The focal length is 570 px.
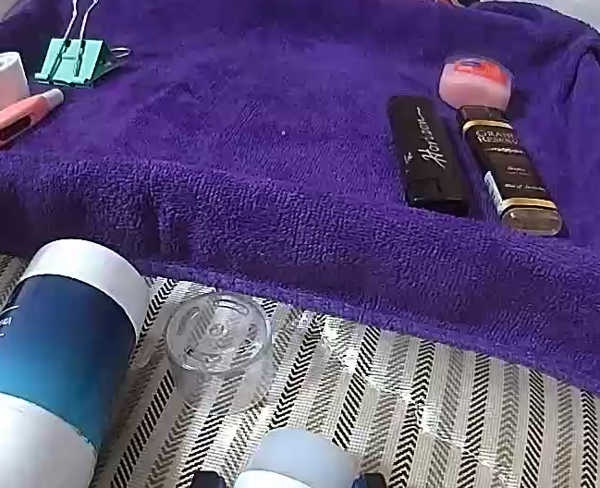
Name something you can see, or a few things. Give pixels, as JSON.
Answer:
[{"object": "clear cap", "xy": [219, 341]}]

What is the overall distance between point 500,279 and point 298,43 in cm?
21.7

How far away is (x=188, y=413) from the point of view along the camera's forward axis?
136 millimetres

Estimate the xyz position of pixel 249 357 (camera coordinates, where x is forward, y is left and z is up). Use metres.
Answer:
(0.150, 0.014, -0.030)

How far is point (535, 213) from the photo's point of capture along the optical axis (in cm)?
18.3

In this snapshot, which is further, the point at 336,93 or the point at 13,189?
the point at 336,93

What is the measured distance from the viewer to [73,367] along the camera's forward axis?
0.364ft

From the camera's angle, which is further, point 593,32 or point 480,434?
point 593,32

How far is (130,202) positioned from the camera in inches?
6.07

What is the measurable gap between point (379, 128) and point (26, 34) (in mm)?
226

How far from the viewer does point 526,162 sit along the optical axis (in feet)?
0.674

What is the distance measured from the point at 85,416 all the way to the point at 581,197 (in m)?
0.183

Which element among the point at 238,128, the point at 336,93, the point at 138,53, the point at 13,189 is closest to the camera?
the point at 13,189

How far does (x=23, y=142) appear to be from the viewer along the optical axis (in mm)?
238

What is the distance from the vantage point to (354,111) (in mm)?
250

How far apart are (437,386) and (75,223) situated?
0.115 meters

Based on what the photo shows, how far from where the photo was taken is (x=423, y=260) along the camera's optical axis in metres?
0.138

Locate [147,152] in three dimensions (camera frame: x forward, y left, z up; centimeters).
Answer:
(22.4, 6.1, 3.9)
